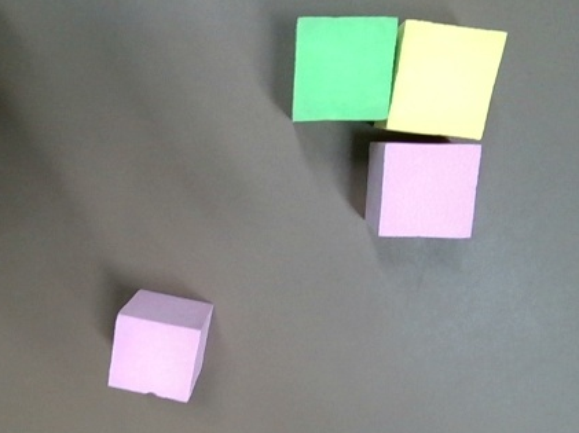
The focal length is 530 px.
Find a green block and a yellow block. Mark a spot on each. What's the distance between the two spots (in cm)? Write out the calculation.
Green block: pixel (343, 76), depth: about 32.4 cm
Yellow block: pixel (447, 63), depth: about 31.8 cm
Offset across the image: about 6.2 cm
Depth offset = 32.4 - 31.8 = 0.6 cm
Straight-line distance = sqrt(offset across the image^2 + depth offset^2) = sqrt(6.2^2 + 0.6^2) = 6.2 cm
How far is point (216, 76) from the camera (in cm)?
38.2
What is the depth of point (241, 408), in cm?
46.0
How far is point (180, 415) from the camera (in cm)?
46.6
